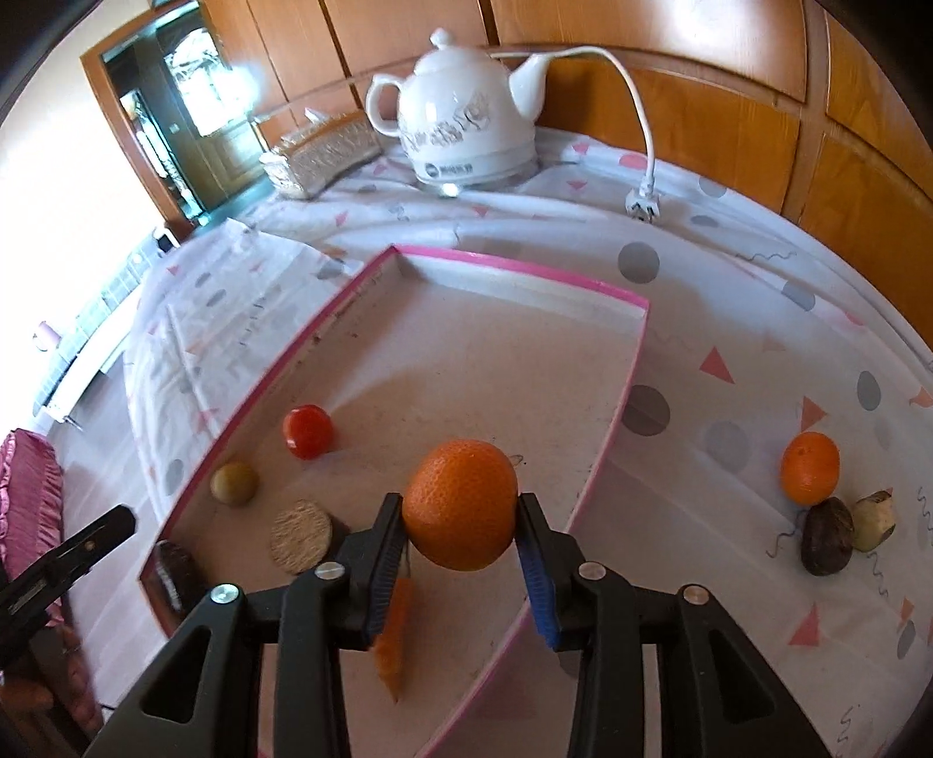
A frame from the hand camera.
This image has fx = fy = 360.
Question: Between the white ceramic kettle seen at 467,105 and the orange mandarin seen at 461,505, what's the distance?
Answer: 35.5 centimeters.

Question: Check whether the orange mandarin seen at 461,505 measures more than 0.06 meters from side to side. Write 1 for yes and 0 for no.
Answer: 0

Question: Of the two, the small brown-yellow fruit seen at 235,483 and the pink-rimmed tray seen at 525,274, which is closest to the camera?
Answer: The small brown-yellow fruit.

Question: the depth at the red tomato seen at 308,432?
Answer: 17.7 centimeters.

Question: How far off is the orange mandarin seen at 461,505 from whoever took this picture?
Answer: 9.4 centimeters.

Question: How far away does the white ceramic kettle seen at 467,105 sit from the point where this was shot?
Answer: 25.6 centimeters.

